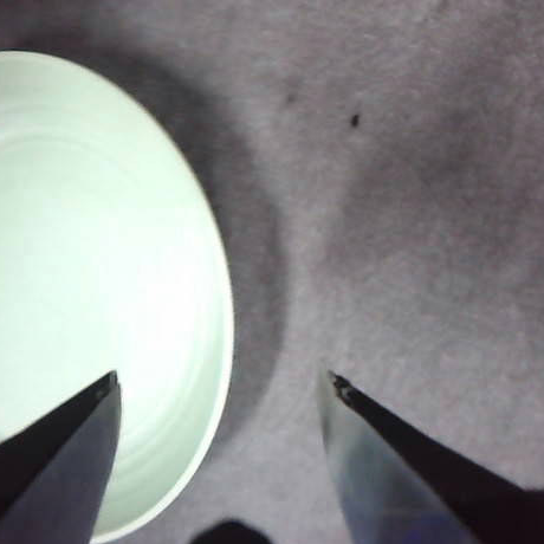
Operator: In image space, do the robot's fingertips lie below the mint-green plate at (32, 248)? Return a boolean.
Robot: true
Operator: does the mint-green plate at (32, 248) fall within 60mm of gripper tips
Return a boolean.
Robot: false
